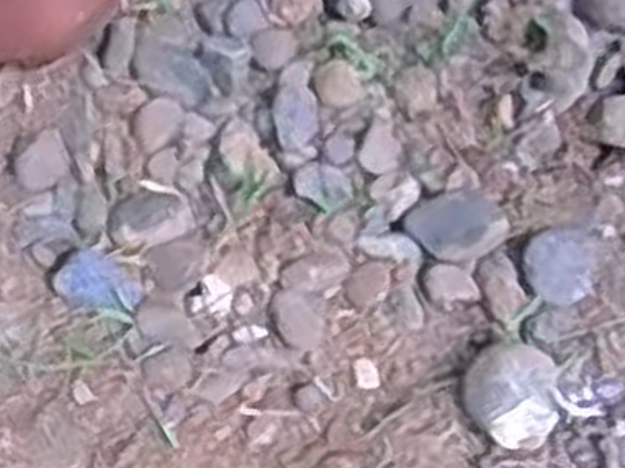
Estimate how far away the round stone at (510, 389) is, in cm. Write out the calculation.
Endpoints: (510, 341), (510, 450)
Real span ≈ 4.6 cm
Span in the image = 450 - 341 = 109 px
Focal length ≈ 1290 px
Distance = focal length · real span / span in the image = 1290 · 4.6 / 109 = 54.4 cm
